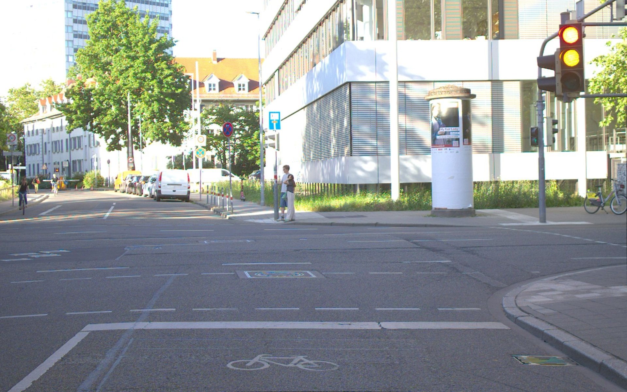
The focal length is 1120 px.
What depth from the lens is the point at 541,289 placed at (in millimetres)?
14852

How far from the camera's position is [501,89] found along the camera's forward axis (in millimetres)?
47649

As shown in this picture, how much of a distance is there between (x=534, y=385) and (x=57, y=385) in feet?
11.6

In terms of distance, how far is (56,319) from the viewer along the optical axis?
1215cm

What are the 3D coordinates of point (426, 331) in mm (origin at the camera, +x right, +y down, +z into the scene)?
(1149, 1384, 11180)

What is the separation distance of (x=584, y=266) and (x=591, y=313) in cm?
640

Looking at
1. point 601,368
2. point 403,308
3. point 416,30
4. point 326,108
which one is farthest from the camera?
point 326,108

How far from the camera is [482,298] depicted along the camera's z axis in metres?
13.9

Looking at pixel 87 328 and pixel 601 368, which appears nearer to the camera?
pixel 601 368

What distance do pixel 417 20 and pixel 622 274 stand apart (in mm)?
36964

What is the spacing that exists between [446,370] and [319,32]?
172 feet

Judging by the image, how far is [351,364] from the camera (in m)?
9.25

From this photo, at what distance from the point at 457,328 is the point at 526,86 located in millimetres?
37599

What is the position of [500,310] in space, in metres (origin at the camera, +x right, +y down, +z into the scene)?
(2.18, 1.35, 12.92)

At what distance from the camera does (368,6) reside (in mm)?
51661

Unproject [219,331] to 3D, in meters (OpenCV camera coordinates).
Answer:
(-0.90, 1.36, 10.99)

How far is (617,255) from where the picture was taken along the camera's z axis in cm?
1975

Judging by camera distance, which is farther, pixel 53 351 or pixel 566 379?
pixel 53 351

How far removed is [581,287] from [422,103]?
32968 mm

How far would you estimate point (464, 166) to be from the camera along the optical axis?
36.1 meters

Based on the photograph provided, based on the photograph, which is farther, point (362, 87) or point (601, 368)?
point (362, 87)

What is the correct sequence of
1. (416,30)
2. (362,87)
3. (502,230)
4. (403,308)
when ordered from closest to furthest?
(403,308) → (502,230) → (362,87) → (416,30)

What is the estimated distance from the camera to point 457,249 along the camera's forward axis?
21.5 m
